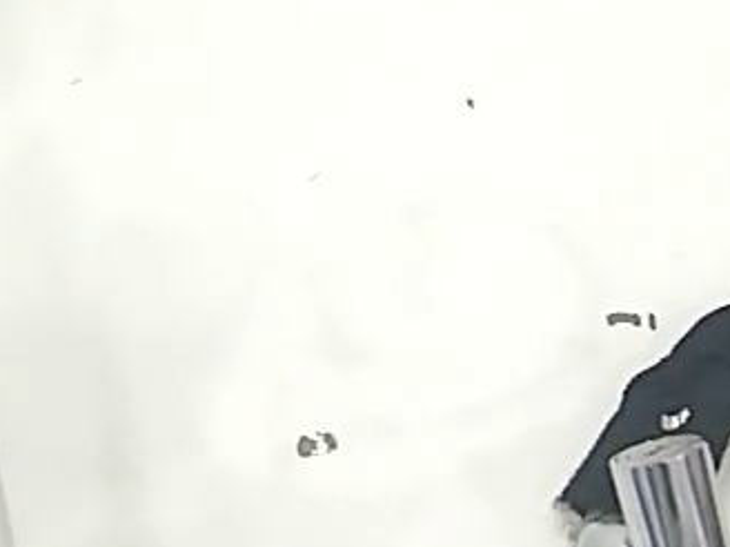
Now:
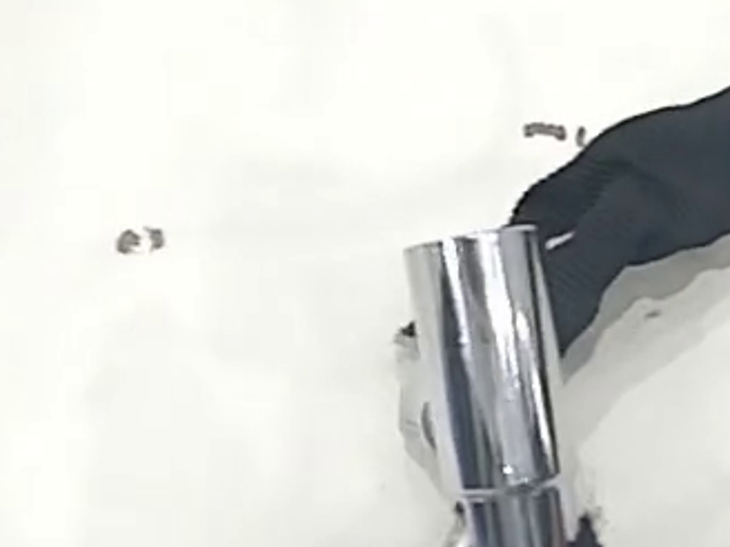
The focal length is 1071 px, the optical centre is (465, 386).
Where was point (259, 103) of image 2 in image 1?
[387, 316]
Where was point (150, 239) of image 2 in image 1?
[323, 442]
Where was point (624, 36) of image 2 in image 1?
[667, 234]
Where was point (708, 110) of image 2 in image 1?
out of view
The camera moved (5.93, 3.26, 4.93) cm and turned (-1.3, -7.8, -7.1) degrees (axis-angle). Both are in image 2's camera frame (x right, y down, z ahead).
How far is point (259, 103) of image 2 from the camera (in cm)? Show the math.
Match in image 1: (387, 316)
Lens distortion: small
Without the rotation = (387, 316) rotated by (1.3, 7.8, 7.1) degrees = (543, 292)
Shift in x = 543 - 259 = 284 px
Pixels from centre = 543 - 465 = 78 px
Depth = (focal length × move right - pixels from centre × move ahead) / shift = (1071 × 5.93 - 78 × 4.93) / 284 = (6351.03 - 384.54) / 284 = 5966.49 / 284 = 21.0 cm
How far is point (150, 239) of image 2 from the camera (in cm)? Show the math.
Match in image 1: (323, 442)
Lens distortion: small
Without the rotation = (323, 442) rotated by (1.3, 7.8, 7.1) degrees = (465, 408)
Shift in x = 465 - 150 = 315 px
Pixels from centre = 465 - 465 = 0 px
Depth = (focal length × move right - pixels from centre × move ahead) / shift = (1071 × 5.93 - 0 × 4.93) / 315 = (6351.03 - 0) / 315 = 6351.03 / 315 = 20.2 cm
